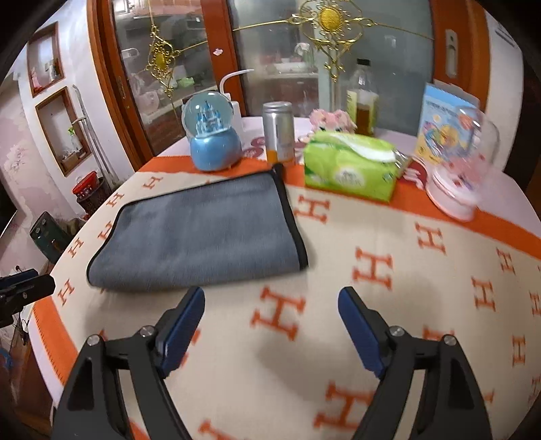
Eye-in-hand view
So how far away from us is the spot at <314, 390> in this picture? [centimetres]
13.4
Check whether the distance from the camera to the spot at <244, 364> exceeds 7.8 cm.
Yes.
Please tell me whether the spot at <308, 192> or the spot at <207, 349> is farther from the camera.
spot at <308, 192>
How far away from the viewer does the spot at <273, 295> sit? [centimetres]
20.0
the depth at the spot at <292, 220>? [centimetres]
24.4
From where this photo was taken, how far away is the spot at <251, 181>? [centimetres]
31.5
